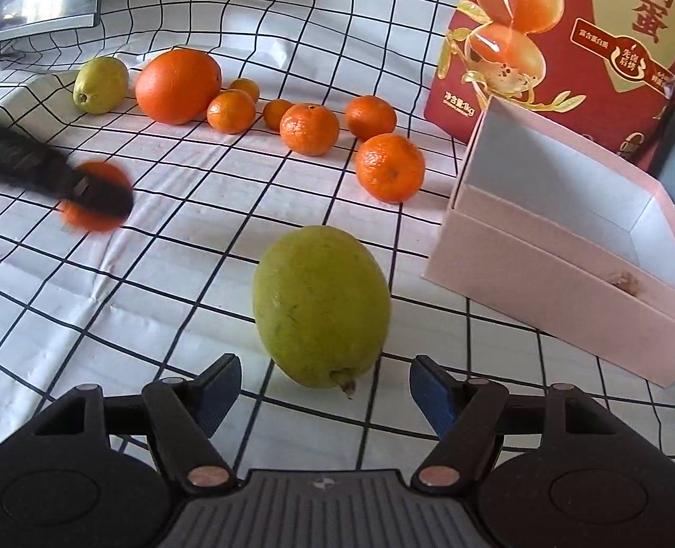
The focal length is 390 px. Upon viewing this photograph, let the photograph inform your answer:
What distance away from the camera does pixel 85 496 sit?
0.142 ft

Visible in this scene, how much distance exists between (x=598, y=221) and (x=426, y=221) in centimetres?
19.7

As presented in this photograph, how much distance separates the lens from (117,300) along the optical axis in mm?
184

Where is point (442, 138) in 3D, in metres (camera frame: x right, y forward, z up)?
(0.111, 0.383, 0.142)

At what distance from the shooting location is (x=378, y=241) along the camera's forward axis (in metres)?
0.249

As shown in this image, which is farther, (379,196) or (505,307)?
(379,196)

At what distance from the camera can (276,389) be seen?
0.168 m

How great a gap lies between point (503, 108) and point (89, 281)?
35.2 cm

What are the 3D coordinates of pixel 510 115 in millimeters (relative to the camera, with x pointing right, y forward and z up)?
(159, 313, 144)

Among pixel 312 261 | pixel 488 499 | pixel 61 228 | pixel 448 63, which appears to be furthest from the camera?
pixel 448 63

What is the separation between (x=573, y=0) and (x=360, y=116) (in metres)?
0.236

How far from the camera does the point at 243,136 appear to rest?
1.053 ft

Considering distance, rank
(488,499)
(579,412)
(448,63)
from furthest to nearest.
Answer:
(448,63) → (579,412) → (488,499)

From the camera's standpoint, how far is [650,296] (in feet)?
0.548

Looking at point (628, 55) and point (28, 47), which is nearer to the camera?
point (628, 55)

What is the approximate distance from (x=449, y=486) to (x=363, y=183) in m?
0.234

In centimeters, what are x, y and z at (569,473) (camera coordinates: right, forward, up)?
(3.9, 5.1, -3.4)

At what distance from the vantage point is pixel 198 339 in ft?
0.585

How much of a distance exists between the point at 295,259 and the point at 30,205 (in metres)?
0.232

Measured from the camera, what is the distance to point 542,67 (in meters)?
0.287

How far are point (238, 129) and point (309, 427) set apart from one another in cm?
25.7

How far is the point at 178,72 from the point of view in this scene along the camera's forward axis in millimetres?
282

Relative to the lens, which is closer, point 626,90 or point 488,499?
point 488,499
